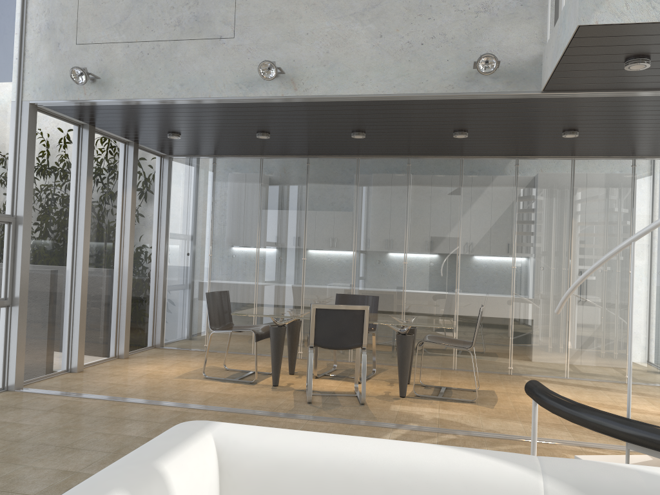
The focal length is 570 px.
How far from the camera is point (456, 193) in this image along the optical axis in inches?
286

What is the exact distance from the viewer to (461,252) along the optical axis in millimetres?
7224

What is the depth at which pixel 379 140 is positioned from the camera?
21.2ft

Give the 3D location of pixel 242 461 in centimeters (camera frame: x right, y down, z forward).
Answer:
(-29, 72, 193)

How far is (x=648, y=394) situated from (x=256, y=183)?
5343mm

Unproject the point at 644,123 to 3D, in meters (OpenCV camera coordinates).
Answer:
(2.89, -1.14, 5.25)

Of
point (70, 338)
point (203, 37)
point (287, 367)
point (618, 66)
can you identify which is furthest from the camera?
point (287, 367)

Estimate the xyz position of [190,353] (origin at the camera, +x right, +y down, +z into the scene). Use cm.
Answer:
(-187, 142, 765)

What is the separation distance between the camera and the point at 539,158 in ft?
23.2

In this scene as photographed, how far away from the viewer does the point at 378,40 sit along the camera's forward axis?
469 cm

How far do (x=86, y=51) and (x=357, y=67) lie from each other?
2.52 meters

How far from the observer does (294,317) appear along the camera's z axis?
5.77m

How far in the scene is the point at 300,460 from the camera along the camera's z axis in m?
1.90

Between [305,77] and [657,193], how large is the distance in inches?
181

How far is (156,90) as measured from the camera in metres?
5.08

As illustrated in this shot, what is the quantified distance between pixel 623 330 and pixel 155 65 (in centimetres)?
592

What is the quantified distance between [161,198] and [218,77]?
11.3 ft

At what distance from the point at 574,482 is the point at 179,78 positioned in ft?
14.7

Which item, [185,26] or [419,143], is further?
[419,143]

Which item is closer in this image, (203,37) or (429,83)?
(429,83)

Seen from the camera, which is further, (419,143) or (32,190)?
(419,143)

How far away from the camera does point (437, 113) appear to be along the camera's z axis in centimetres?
517

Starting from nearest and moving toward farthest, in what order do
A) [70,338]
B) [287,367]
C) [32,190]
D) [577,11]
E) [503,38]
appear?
[577,11] < [503,38] < [32,190] < [70,338] < [287,367]
